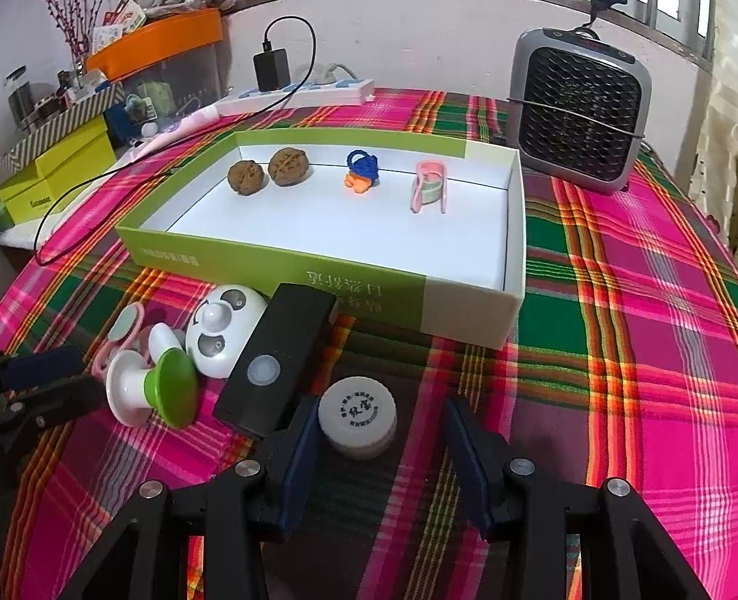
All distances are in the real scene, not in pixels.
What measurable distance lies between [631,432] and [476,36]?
57.7 centimetres

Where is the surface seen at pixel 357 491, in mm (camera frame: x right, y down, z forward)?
(-4, 67, 105)

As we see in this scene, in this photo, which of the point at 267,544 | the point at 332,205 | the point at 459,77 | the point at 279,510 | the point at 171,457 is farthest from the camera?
the point at 459,77

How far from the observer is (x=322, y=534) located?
0.094 m

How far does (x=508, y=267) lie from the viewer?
0.160 meters

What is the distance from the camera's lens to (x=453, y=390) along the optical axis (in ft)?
0.422

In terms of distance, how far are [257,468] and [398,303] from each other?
8.5 centimetres

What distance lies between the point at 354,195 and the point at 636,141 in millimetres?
230

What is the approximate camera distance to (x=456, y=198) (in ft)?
0.718

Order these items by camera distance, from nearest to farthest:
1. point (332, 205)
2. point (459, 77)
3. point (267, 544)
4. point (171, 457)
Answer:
point (267, 544) → point (171, 457) → point (332, 205) → point (459, 77)

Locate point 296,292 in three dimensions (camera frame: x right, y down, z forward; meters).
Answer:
(-0.031, -0.003, 0.140)

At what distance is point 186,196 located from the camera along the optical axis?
0.230 meters

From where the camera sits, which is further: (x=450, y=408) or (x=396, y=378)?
(x=396, y=378)

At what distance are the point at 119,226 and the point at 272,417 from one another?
17.4cm

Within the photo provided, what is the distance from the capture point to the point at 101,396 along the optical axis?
118 millimetres

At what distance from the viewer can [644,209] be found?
224 millimetres

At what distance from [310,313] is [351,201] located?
115mm

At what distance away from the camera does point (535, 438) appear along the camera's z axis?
0.111 metres

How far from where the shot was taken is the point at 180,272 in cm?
18.2

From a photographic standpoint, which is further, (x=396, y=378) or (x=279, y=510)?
(x=396, y=378)

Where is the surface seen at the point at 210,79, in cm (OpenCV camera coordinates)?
(-31.9, -44.5, 51.2)

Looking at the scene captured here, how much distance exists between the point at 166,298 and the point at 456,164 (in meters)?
0.213
